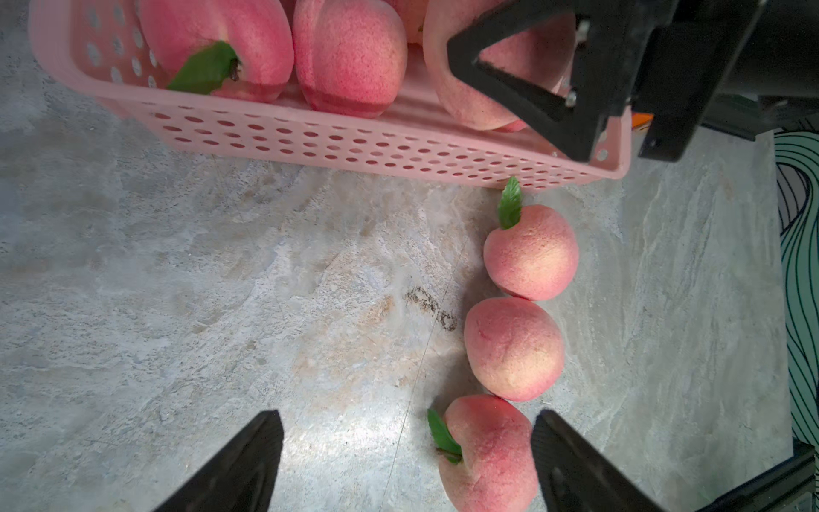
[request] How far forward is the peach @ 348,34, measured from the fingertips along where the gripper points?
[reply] approximately 14.2 centimeters
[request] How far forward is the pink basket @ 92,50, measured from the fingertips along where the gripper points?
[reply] approximately 8.8 centimeters
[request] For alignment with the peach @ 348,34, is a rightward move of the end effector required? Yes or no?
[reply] no
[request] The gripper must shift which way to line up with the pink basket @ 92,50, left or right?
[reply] left
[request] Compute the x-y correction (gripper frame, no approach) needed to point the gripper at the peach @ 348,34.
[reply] left by 3.3 centimeters; up by 12.2 centimeters
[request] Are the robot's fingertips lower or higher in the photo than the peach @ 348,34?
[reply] lower
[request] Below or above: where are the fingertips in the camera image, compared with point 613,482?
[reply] above
